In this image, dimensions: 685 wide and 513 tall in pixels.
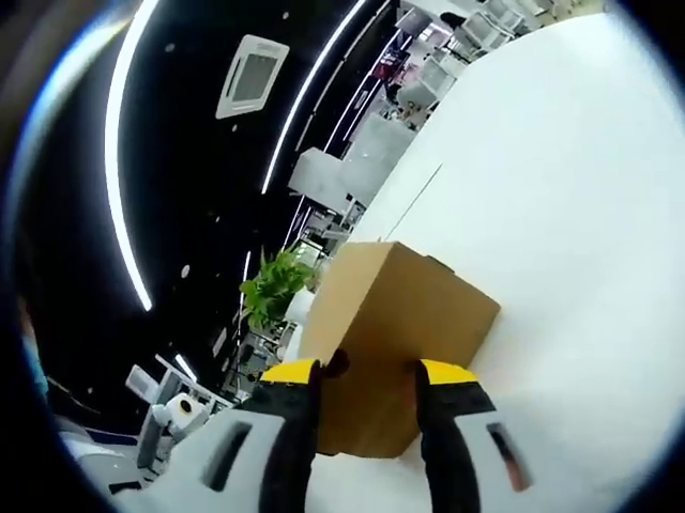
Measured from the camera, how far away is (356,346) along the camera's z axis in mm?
111

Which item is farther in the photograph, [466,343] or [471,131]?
[471,131]

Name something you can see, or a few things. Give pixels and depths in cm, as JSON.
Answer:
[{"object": "box", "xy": [401, 322], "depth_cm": 11.7}]

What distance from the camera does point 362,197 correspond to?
1254 millimetres

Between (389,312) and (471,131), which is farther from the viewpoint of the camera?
(471,131)

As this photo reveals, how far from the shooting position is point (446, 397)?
0.246 ft

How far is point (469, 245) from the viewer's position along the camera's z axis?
8.61 inches

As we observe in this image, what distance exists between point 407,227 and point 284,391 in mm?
399

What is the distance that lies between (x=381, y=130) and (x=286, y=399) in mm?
1175

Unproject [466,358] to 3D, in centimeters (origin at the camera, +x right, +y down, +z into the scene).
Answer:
(7.8, 7.1, 13.9)

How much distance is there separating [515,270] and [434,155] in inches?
17.10

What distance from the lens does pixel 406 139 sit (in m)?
0.973

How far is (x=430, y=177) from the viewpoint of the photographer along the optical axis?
0.432 m

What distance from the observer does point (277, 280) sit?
616mm

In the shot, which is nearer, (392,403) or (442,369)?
(442,369)

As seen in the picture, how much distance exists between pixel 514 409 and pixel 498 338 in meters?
0.056

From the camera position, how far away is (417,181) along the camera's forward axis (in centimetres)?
51.7

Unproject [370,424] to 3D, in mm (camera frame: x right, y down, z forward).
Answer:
(8, 107, 119)
